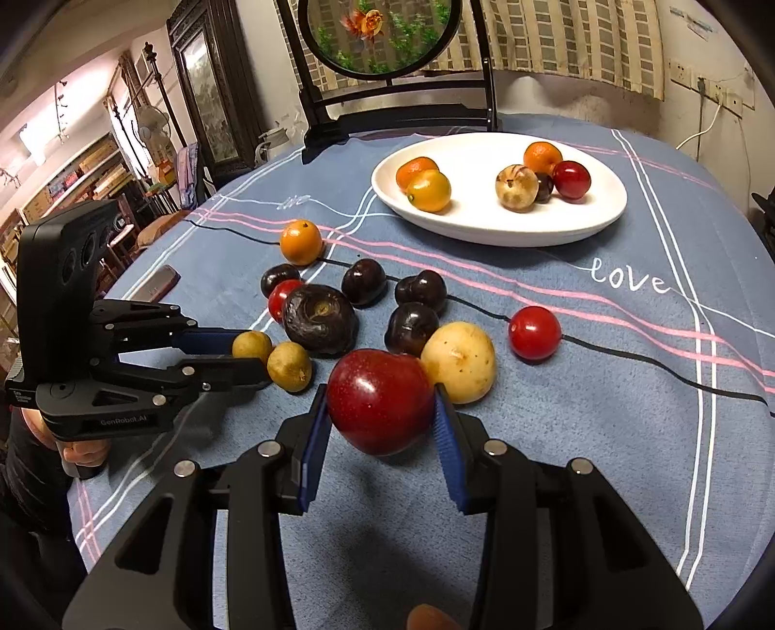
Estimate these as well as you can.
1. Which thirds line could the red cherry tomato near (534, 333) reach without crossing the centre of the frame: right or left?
right
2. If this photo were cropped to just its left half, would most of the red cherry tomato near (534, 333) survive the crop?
no
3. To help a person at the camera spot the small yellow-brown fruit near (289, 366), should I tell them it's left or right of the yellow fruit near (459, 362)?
left
